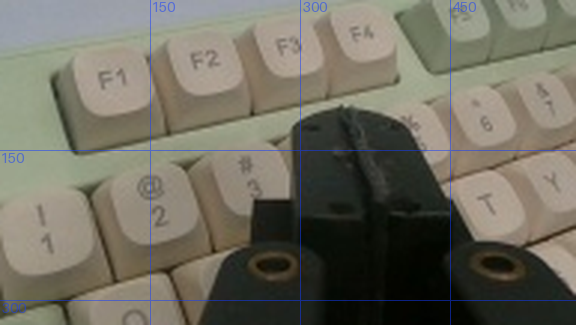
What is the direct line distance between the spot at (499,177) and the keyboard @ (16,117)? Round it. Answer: 10 cm
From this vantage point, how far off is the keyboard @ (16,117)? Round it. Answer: 12 cm
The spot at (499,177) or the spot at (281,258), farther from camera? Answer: The spot at (499,177)
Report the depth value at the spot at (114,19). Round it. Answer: 18 cm
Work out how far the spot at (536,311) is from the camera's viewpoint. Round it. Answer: 7 cm
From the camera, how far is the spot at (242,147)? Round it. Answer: 12 cm
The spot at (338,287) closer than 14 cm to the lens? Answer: Yes
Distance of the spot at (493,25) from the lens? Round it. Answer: 16 cm
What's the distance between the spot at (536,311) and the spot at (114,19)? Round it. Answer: 15 cm
